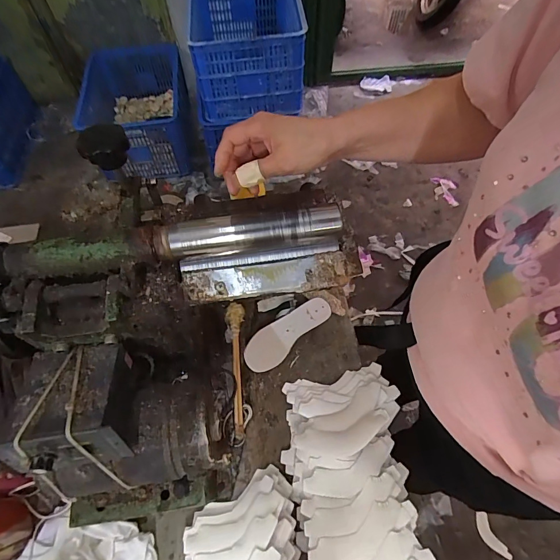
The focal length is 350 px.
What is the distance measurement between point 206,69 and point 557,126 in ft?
4.13

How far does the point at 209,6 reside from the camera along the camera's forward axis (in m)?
1.47

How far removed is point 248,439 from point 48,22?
1.93 metres

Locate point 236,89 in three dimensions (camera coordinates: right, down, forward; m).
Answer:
(-0.164, -0.718, 1.303)

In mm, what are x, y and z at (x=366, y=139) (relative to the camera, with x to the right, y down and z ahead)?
(85, -138, 340)

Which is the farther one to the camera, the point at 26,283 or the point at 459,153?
the point at 459,153

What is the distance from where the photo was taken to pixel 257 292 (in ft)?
1.16

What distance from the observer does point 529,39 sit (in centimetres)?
25.5

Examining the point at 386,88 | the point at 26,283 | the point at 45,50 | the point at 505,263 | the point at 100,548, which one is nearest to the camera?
the point at 505,263

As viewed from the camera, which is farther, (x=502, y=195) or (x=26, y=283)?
(x=26, y=283)

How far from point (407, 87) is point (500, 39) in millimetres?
2324

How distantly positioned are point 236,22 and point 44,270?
1.78 m

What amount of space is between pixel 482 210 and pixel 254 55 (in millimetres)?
1240

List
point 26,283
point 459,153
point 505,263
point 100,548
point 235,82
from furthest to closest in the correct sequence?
1. point 235,82
2. point 100,548
3. point 459,153
4. point 26,283
5. point 505,263

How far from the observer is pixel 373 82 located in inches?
86.06

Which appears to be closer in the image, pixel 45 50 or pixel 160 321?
pixel 160 321

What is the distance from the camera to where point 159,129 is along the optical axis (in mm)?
1460

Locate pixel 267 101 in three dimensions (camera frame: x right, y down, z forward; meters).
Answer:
(-0.052, -0.713, 1.384)

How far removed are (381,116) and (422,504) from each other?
1.10 metres

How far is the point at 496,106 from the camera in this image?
0.29 meters

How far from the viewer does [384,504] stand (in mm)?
417

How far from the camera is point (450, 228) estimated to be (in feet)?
5.17

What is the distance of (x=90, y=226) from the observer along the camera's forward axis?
0.38 meters
